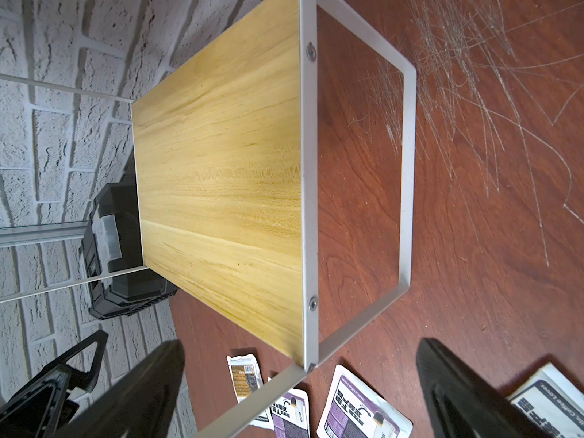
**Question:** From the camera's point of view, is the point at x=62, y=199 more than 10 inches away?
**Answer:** Yep

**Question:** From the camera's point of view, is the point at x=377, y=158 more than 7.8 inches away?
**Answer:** Yep

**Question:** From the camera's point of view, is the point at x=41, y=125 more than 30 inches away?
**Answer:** Nope

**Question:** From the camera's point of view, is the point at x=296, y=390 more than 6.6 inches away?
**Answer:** Yep

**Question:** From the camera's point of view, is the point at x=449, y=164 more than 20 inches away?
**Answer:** Nope

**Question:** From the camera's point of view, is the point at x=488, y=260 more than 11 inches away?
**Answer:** Nope

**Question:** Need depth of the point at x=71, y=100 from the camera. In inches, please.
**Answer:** 14.6 inches

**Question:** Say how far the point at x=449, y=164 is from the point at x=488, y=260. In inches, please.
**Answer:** 3.4 inches

